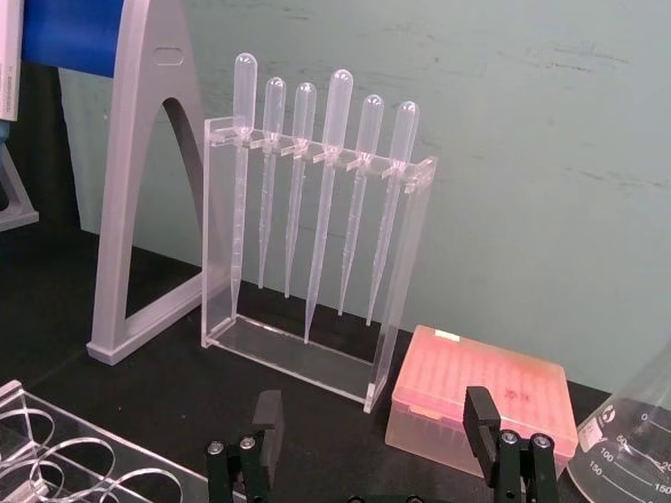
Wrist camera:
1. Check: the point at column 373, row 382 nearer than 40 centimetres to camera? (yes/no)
Yes.
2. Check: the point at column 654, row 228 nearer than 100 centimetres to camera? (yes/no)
Yes.
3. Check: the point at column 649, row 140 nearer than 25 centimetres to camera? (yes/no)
No.
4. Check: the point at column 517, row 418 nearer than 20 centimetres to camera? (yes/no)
No.
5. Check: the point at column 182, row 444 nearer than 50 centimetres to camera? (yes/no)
Yes.
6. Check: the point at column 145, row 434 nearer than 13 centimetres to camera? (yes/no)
No.
